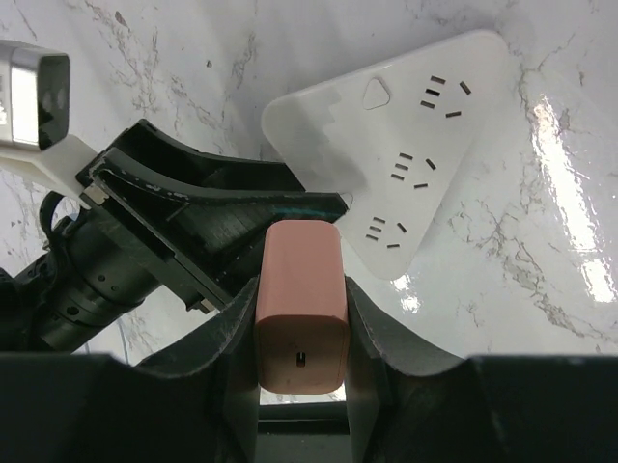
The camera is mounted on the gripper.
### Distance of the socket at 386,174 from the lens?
The estimated depth of the socket at 386,174 from the camera is 0.217 m.

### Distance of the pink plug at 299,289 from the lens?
The estimated depth of the pink plug at 299,289 from the camera is 0.108 m.

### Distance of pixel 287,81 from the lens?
The estimated depth of pixel 287,81 from the camera is 0.263 m.

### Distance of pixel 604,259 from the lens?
The estimated depth of pixel 604,259 from the camera is 0.215 m.

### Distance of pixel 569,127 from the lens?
The estimated depth of pixel 569,127 from the camera is 0.201 m.

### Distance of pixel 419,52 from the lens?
The estimated depth of pixel 419,52 from the camera is 0.189 m.

